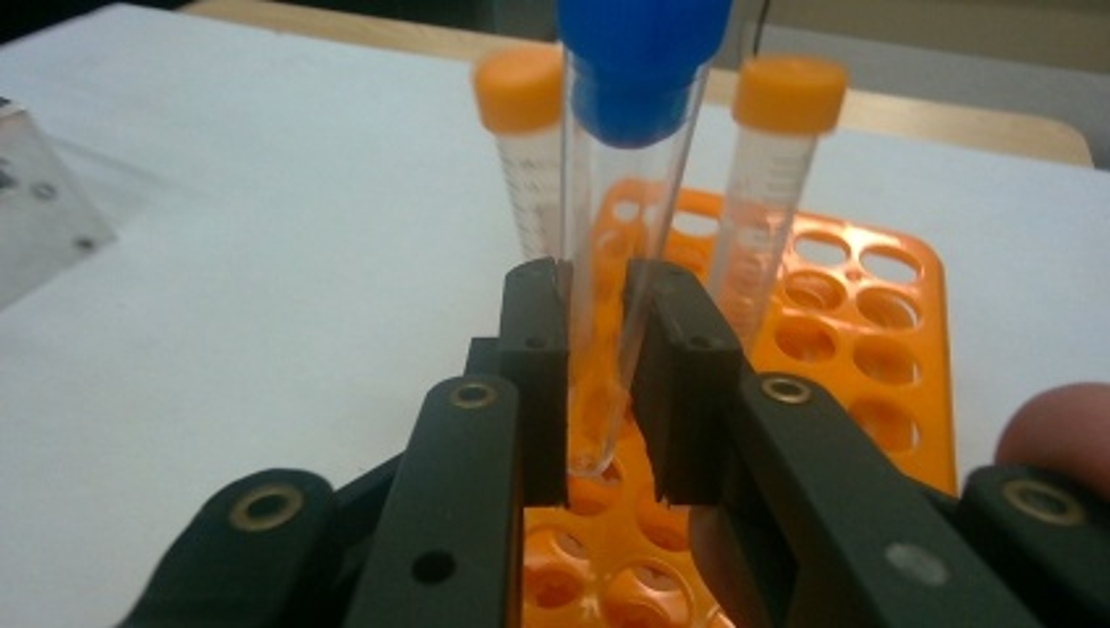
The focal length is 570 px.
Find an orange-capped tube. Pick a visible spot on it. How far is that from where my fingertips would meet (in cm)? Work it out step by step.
Where the fingertips would meet: pixel (599, 346), depth ≈ 11.2 cm
Orange-capped tube: pixel (519, 74), depth ≈ 11.5 cm
Ahead = object depth − fingertip depth = 11.5 − 11.2 = 0.3 cm
Right of the fingertips ≈ -1.6 cm
Down from the fingertips ≈ -5.5 cm
Distance = √(ahead² + right² + down²) = √(0.3² + (-1.6)² + (-5.5)²) = 5.7 cm
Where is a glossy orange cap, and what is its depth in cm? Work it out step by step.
Pixel: (791, 87)
Edges: (737, 90), (842, 98)
Size in the image = √((842 − 737)² + (98 − 90)²) = 105 px
True size ≈ 2.0 cm
Depth = focal length × true size ÷ size in the image = 570 × 2.0 ÷ 105 = 10.9 cm
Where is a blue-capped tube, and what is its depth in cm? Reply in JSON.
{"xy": [642, 45], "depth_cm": 4.4}
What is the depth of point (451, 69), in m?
0.424
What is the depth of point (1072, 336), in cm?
22.8
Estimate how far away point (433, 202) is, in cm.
30.7
